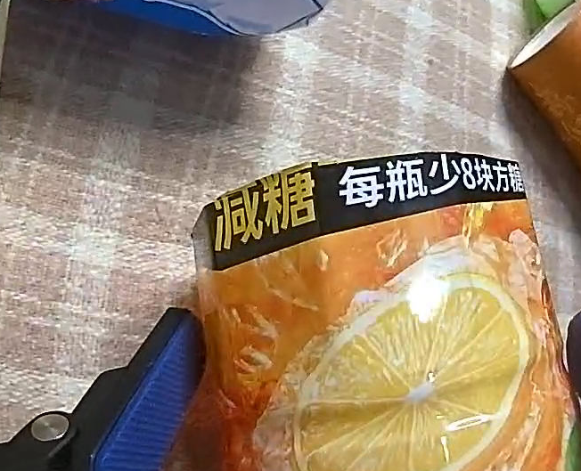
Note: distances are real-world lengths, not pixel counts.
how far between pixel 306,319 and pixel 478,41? 18.0 cm
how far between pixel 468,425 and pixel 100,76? 12.6 cm
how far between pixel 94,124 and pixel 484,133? 15.0 cm
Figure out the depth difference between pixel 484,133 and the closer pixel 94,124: 7.0 cm
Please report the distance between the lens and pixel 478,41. 22.0 cm
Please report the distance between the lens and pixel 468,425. 8.1 cm
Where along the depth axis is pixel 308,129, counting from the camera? 17.1 cm
